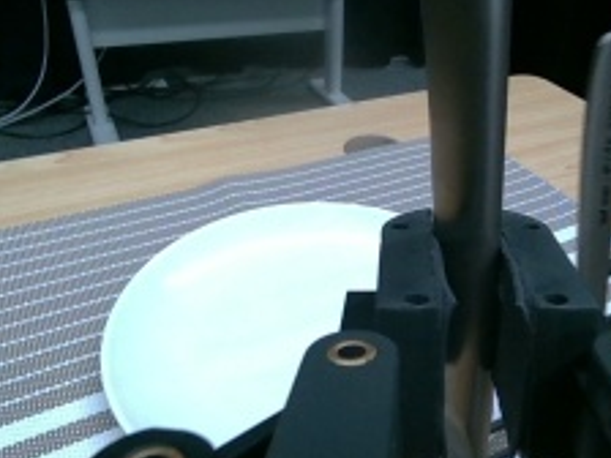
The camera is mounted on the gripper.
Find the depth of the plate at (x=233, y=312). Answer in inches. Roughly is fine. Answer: 13 inches
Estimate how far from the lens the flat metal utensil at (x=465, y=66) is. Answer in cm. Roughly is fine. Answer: 8 centimetres
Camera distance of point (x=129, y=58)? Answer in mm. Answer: 2069 millimetres
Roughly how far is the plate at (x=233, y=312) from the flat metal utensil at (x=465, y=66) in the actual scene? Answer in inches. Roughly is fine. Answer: 10 inches
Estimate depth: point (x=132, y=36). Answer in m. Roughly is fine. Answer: 1.74 metres
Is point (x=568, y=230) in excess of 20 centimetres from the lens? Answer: Yep
